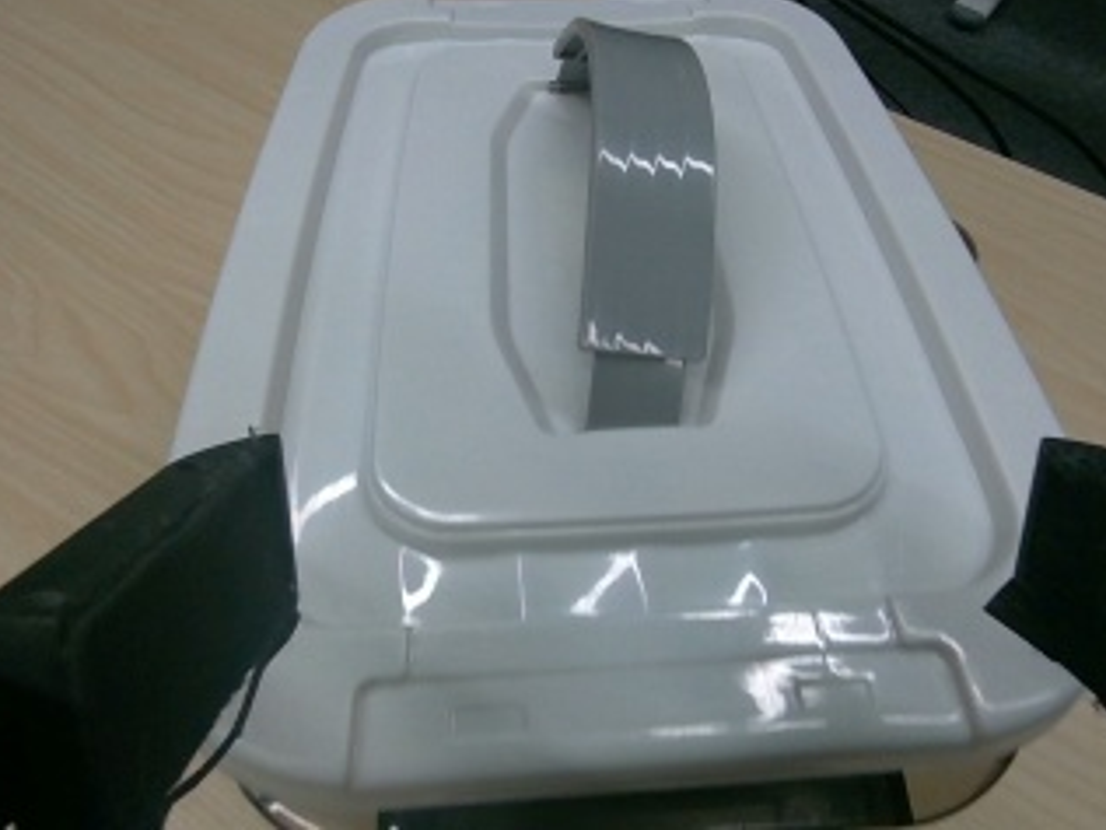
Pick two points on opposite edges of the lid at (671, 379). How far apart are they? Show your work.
Real span ≈ 20.2 cm
Edges: (184, 416), (1018, 353)
Span in pixels = √((1018 - 184)² + (416 - 353)²) = 836 px
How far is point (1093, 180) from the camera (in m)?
1.24
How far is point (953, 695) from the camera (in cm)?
14.8
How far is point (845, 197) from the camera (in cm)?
22.5
